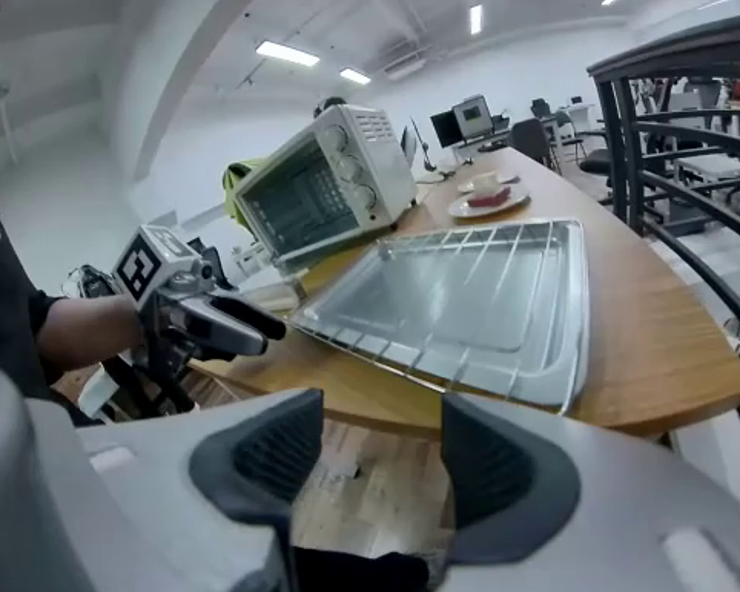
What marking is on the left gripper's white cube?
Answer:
It has a black and white square marker pattern.
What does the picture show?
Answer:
A gripper's view of a wooden table holding a toaster oven, a metal tray with a wire rack and plates of food, with another hand-held gripper on the left.
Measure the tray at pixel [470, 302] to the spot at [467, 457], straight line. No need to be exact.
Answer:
~16 cm
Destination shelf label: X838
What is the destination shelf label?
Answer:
The destination shelf label is X838.
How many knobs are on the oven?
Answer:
The oven has three knobs.
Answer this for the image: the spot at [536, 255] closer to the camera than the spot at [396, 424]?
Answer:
no
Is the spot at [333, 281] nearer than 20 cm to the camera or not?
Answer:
no
